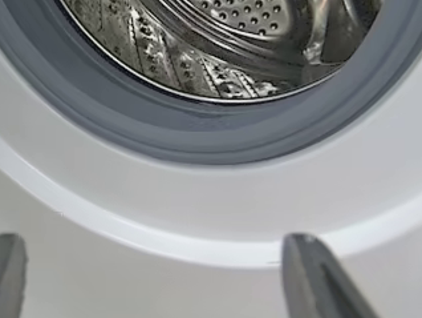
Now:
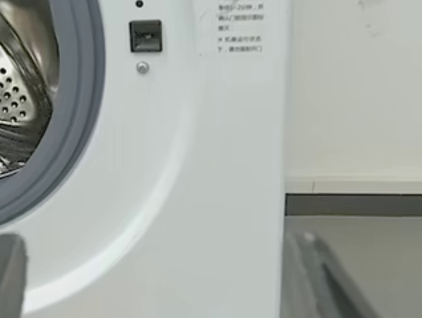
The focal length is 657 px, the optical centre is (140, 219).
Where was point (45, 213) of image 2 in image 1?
[341, 146]
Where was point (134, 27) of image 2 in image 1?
out of view
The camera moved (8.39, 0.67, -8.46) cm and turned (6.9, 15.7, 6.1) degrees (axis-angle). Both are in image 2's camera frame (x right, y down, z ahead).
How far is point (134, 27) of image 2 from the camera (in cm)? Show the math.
In image 1: out of view, so can't triangulate
Estimated depth ≈ 45.6 cm
